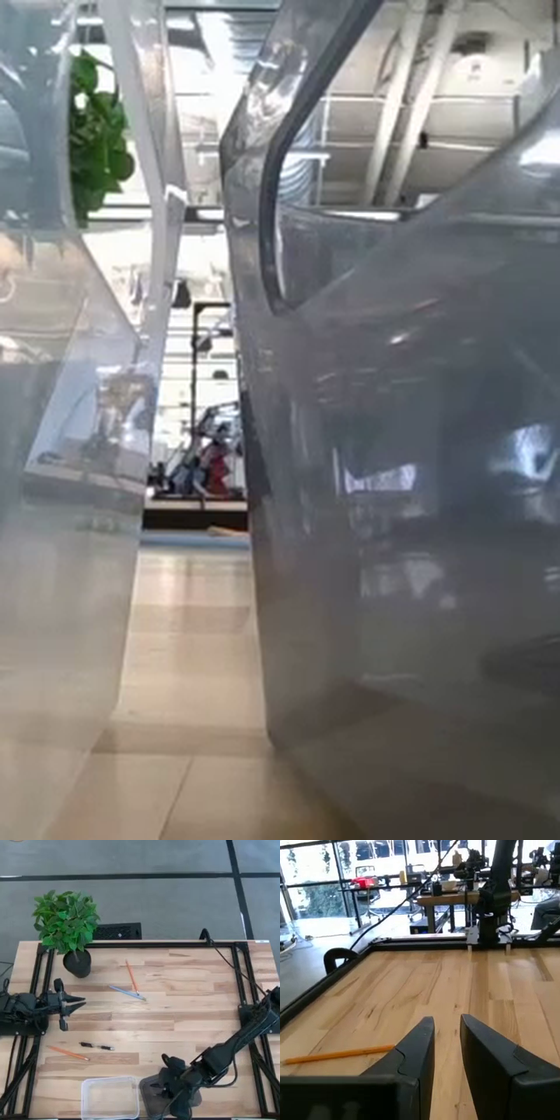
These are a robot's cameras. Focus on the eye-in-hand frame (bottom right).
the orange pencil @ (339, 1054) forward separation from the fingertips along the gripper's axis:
20.8 cm
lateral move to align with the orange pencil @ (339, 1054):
Left 13.1 cm
